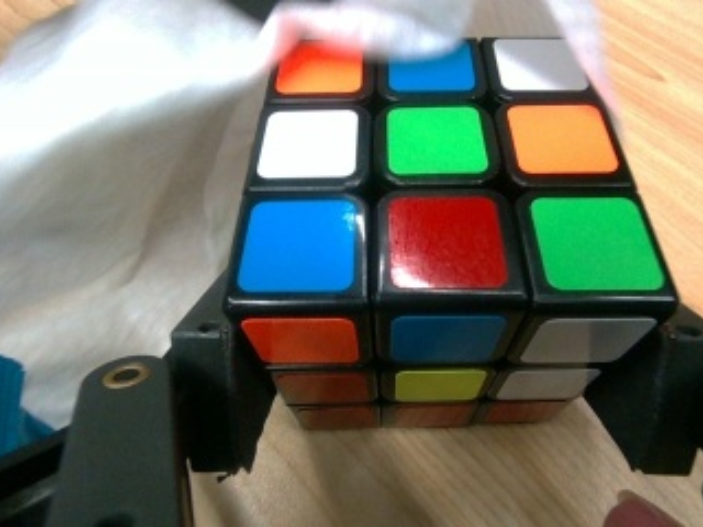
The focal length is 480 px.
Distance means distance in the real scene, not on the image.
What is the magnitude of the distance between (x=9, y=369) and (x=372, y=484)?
0.069 meters

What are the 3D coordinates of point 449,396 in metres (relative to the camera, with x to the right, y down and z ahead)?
(0.016, 0.021, 0.075)

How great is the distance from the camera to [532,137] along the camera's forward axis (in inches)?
2.46

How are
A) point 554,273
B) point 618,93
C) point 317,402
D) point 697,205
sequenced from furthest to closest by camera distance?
point 618,93 > point 697,205 > point 317,402 > point 554,273

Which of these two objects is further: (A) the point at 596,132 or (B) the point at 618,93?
(B) the point at 618,93

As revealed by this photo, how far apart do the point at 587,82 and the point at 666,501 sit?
82 millimetres

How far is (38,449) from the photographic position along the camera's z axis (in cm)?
5.8

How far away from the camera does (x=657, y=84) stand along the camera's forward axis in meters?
0.158

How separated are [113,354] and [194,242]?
1.28 inches

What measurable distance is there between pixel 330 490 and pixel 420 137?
0.074 meters

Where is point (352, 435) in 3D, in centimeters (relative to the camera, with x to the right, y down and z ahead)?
(0.0, 3.7, 10.4)

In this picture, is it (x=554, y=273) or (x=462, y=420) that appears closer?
(x=554, y=273)

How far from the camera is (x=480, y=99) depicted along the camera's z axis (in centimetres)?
6.8

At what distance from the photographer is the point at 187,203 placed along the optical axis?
0.122 metres

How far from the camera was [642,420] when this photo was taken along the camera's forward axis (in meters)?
0.062

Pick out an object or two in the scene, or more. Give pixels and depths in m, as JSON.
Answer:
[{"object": "puzzle cube", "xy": [449, 233], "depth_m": 0.055}]

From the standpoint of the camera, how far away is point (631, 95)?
15.6 cm

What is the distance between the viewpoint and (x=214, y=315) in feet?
0.204
